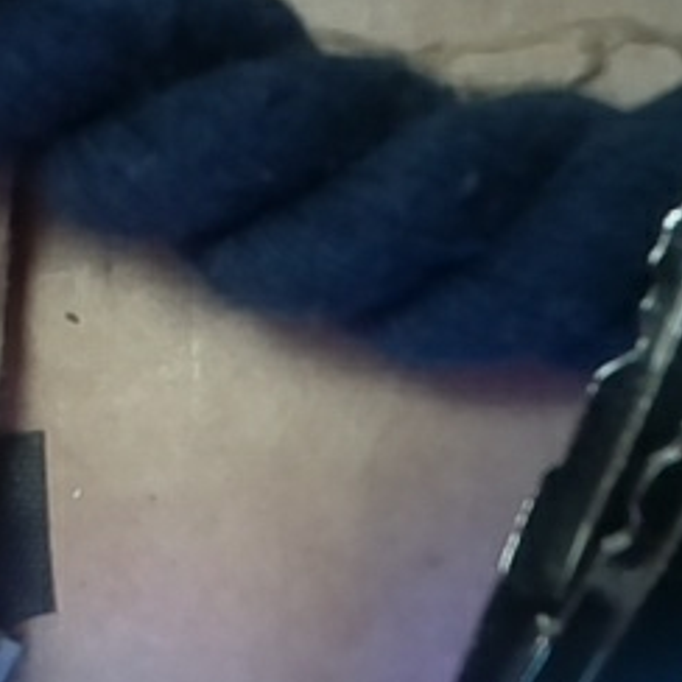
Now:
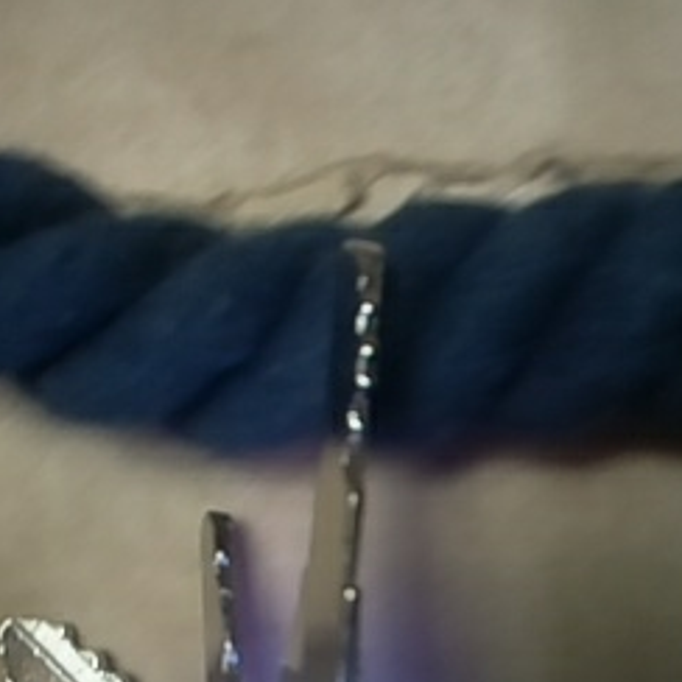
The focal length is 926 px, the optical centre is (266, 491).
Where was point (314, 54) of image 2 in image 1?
out of view
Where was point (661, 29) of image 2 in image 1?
out of view
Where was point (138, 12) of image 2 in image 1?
out of view
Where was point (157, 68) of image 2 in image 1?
out of view
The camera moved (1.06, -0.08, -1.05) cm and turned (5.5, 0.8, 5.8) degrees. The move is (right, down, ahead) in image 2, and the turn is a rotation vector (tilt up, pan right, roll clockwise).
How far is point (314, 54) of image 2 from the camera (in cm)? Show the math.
Same point in image 1: out of view, so can't triangulate
Estimated depth: about 7.2 cm
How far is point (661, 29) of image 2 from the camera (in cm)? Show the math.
Same point in image 1: out of view, so can't triangulate
Estimated depth: about 6.9 cm
